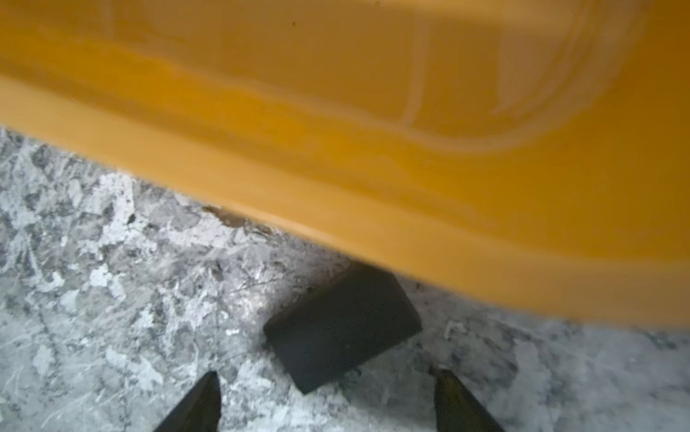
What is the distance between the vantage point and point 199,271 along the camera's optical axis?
111 millimetres

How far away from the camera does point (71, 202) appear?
116mm

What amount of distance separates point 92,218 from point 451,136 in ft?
0.435

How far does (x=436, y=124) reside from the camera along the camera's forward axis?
0.089 metres

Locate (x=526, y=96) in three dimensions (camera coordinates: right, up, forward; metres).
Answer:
(0.048, 0.030, 0.085)

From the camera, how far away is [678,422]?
0.307 ft

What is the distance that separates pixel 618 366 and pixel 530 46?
8.8cm

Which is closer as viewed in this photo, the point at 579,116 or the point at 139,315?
the point at 579,116

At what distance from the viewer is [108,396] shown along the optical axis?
0.125 meters

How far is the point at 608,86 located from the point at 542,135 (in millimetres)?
17

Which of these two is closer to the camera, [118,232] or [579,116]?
[579,116]

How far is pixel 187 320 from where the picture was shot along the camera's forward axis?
115 mm

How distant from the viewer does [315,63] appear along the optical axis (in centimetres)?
9.2

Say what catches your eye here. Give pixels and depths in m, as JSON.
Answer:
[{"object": "black eraser", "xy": [341, 324], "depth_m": 0.095}]

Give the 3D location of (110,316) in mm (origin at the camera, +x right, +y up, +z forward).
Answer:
(-95, -38, 120)

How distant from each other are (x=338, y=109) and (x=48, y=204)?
0.122 metres

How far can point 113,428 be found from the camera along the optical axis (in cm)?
12.7
